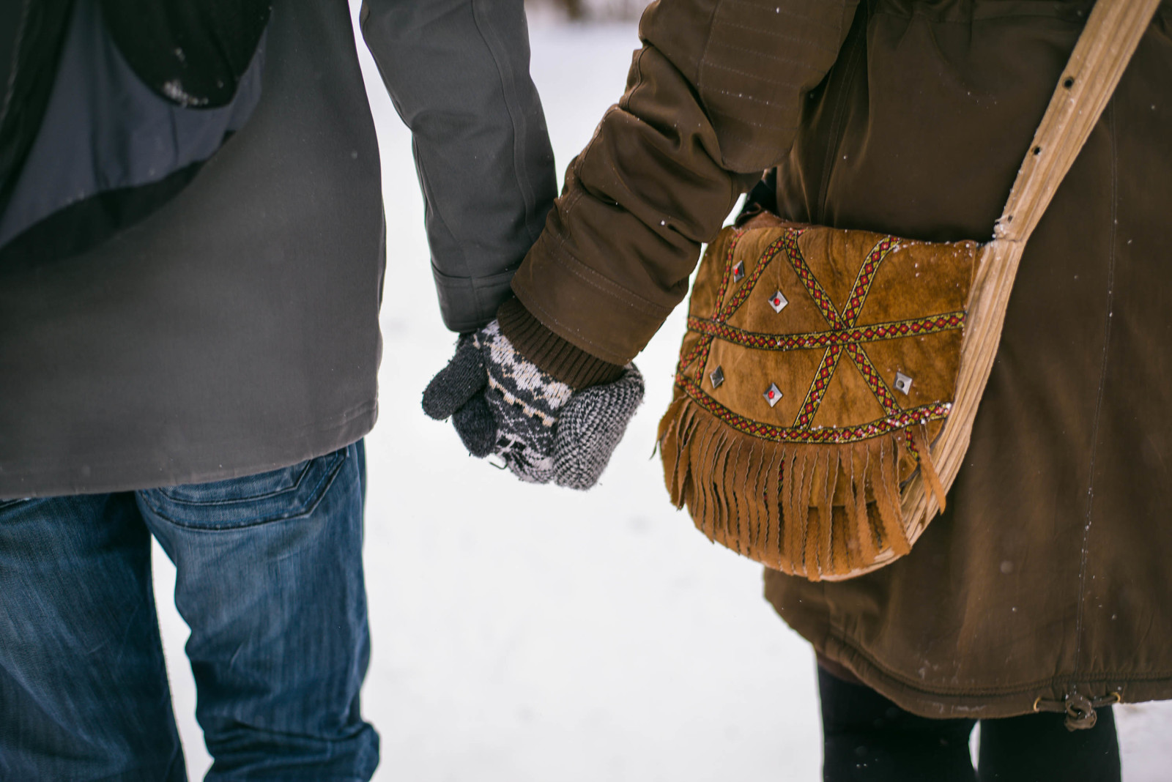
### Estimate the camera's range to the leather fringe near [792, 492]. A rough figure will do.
697 millimetres

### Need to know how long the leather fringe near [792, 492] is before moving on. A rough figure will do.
216 millimetres

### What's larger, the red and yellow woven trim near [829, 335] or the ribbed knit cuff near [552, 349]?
the red and yellow woven trim

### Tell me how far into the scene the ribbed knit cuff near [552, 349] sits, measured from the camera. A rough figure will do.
748 millimetres

